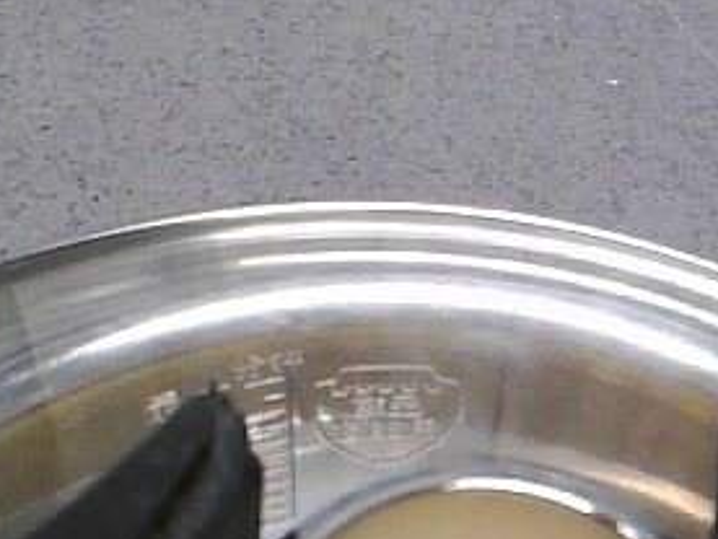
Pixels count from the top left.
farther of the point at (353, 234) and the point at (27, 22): the point at (27, 22)
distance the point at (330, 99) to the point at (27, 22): 5 inches
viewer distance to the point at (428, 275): 9 inches
